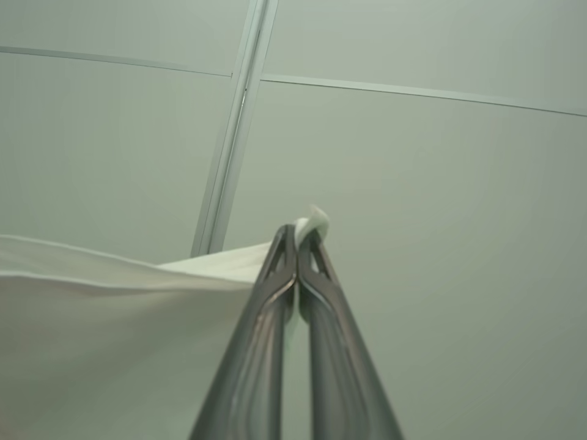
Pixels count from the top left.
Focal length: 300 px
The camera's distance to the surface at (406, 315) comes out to 0.636 m.
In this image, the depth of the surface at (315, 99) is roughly 0.725 m.
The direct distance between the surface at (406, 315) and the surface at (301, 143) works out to 0.450 m.
